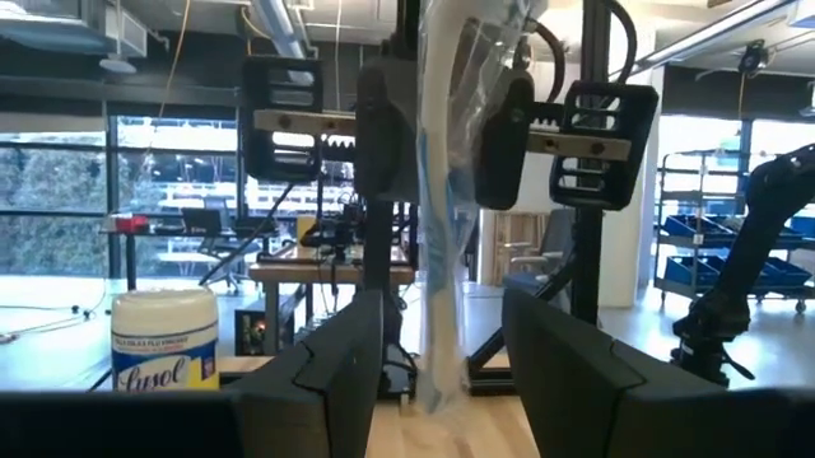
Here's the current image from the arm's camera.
- Guess how far the wrapper at (438, 255) is from the lens. Use a full sentence.
- From the look of it, the wrapper at (438, 255) is 4.6 in from the camera.
- Which horizontal and vertical shift centers the end effector on the wrapper at (438, 255)? Use a full sentence.
- Aiming the tool tip at the wrapper at (438, 255) without moving forward requires 0.1 in to the left and 0.4 in up.
